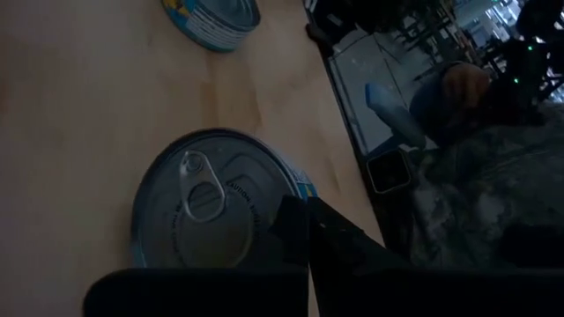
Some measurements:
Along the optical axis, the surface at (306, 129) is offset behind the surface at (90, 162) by 15.9 cm.
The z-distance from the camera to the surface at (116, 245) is 13.9 cm.
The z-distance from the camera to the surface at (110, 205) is 14.5 cm.
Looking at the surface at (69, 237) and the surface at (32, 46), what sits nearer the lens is the surface at (69, 237).
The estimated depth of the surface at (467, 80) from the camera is 65.1 cm.
